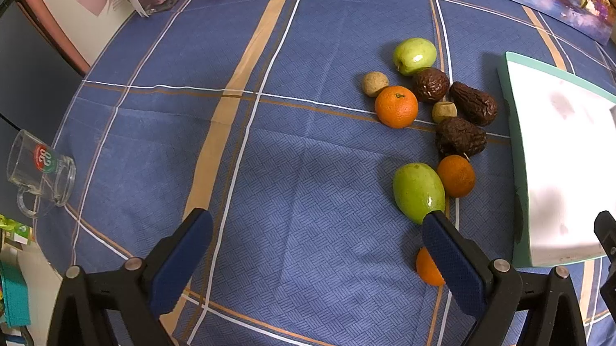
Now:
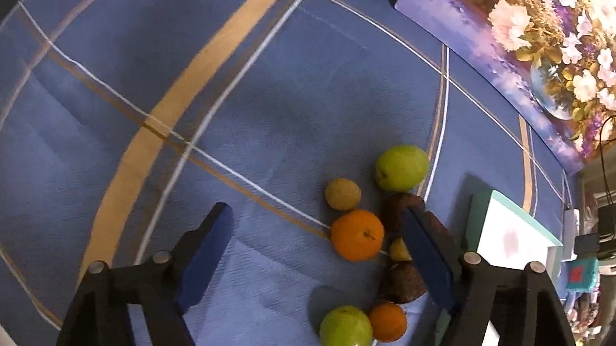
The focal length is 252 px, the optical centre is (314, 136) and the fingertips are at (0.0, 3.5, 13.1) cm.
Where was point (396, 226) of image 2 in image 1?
[426, 93]
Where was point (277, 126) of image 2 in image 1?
[314, 64]
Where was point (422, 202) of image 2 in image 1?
[441, 73]
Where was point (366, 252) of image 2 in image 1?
[405, 111]
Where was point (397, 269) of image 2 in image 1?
[443, 124]
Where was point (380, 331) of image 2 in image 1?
[452, 185]
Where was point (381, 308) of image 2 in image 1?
[445, 163]
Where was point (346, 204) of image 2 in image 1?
[376, 86]
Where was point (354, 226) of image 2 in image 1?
[386, 95]
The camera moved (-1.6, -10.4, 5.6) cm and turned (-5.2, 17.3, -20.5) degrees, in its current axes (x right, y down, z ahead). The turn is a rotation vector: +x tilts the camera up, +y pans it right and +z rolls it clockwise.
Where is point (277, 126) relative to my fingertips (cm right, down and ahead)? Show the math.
Match in image 1: (314, 64)
Lens distortion: small
Without the rotation = (314, 64) rotated by (5.2, -17.3, 20.5) degrees = (268, 27)
Shift in y = 27 − 126 = -99 px
Pixels from centre = 27 − 136 = -109 px
Depth = (focal length × move down − pixels from centre × move ahead) ÷ shift = (252 × (-10.4) − (-109) × 5.6) ÷ (-99) = (-2620.8 − (-610.4)) ÷ (-99) = -2010.4 ÷ (-99) = 20.3 cm
Right of the camera = (x − centre x) × depth ÷ focal length = (277 − 314) × 20.3 ÷ 252 = -3.0 cm
Down from the camera = (y − centre y) × depth ÷ focal length = (126 − 136) × 20.3 ÷ 252 = -0.8 cm
Offset = (right, down, depth) − fingertips = (-3.0, -0.8, 20.3) − (0.0, 3.5, 13.1) = (-3.0, -4.3, 7.2) cm
Between the fingers? no
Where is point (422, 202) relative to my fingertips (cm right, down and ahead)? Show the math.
Match in image 1: (441, 73)
Lens distortion: too large to triangulate
Depth ≈ 19.1 cm
Right of the camera ≈ 9.0 cm
Down from the camera ≈ 5.5 cm
Offset = (right, down, depth) − fingertips = (9.0, 5.5, 19.1) − (0.0, 3.5, 13.1) = (9.0, 2.0, 6.0) cm
Between the fingers? no
